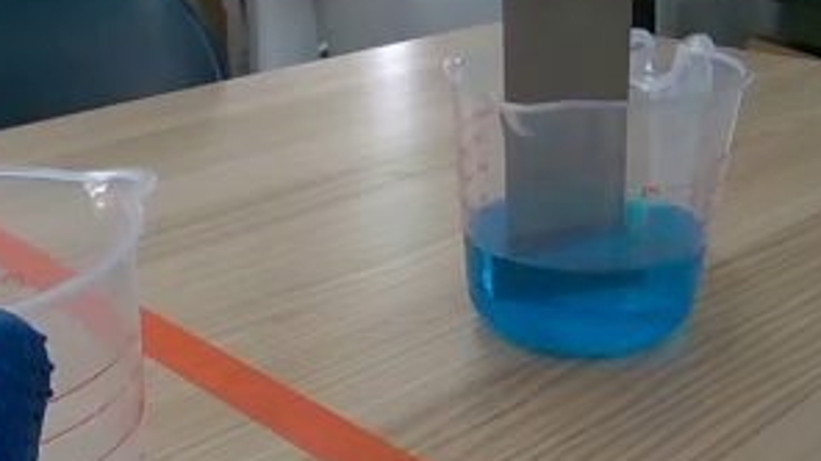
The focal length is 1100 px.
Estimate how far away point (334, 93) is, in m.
0.680
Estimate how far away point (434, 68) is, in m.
0.737
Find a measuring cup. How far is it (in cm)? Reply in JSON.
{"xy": [586, 198], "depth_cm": 31.6}
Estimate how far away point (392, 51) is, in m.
0.786
